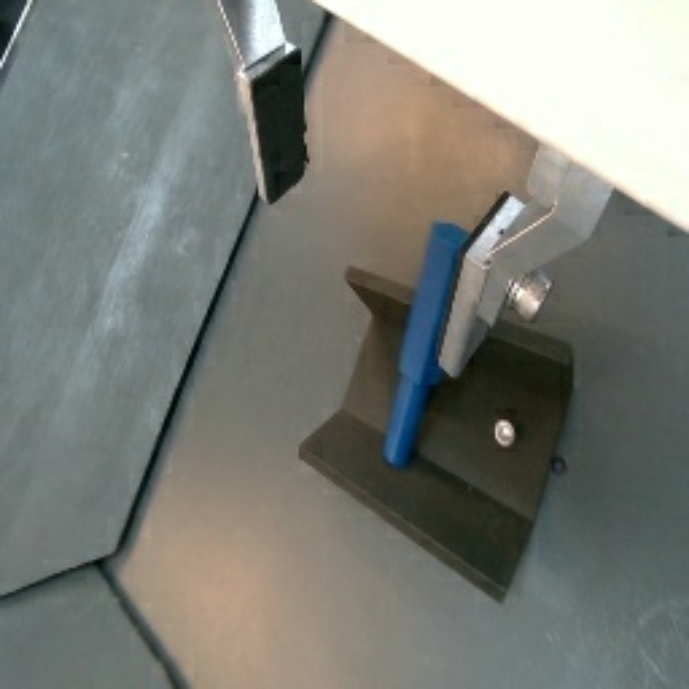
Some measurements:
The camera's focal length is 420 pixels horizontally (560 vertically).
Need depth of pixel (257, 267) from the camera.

34.8 centimetres

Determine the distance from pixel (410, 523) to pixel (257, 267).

21.1 centimetres

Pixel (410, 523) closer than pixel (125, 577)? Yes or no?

Yes

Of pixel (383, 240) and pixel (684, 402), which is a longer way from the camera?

Pixel (383, 240)

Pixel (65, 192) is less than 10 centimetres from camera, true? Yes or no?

No

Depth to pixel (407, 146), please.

30.5 centimetres

